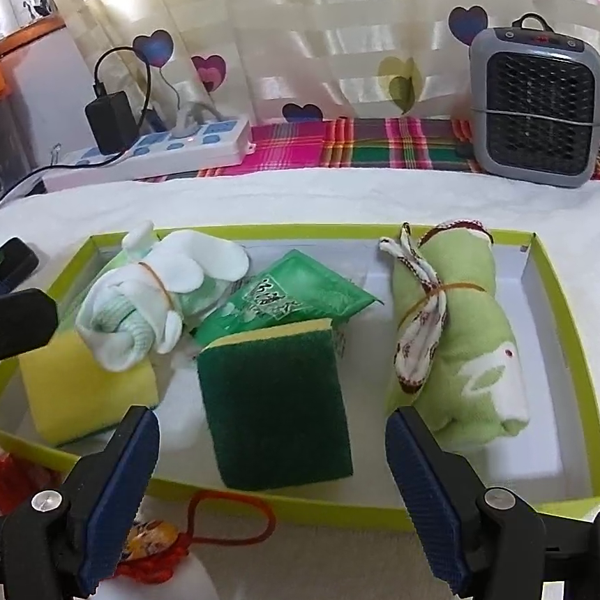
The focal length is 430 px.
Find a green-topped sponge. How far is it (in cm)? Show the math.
Location: (269, 383)
Opposite edges: (207, 417), (341, 397)
Size in pixels = √((341 - 207)² + (417 - 397)²) = 135 px
Physical size ≈ 4.6 cm
Distance from the camera = focal length × physical size / size in pixels = 430 × 4.6 / 135 = 14.7 cm
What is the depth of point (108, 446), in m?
0.093
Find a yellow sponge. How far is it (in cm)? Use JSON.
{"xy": [75, 398], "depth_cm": 17.2}
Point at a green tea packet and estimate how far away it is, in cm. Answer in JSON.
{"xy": [296, 288], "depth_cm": 20.5}
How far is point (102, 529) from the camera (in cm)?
7.2
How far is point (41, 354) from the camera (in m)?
0.183
